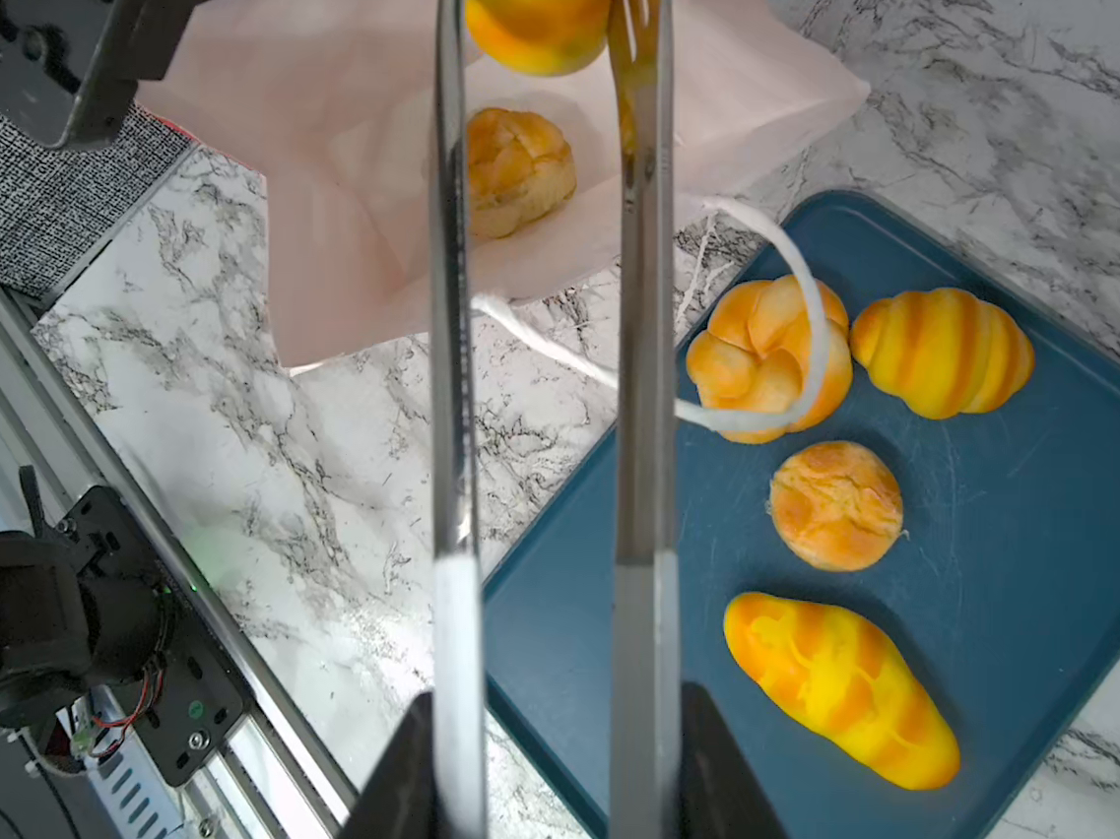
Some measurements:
If the frame stays fixed, which way must the picture move to put the round bun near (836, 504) in the centre, right or left?
A: left
B: right
Answer: A
Which thirds line would the round bun have to cross the centre of the frame to reach: left or right?
A: right
B: left
Answer: B
